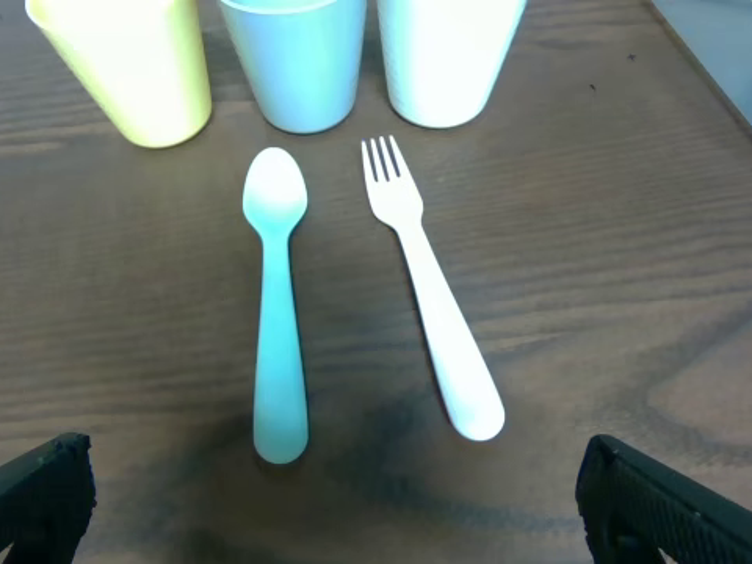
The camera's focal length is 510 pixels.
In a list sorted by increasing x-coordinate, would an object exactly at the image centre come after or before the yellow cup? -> after
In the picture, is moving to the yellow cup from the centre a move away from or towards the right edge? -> away from
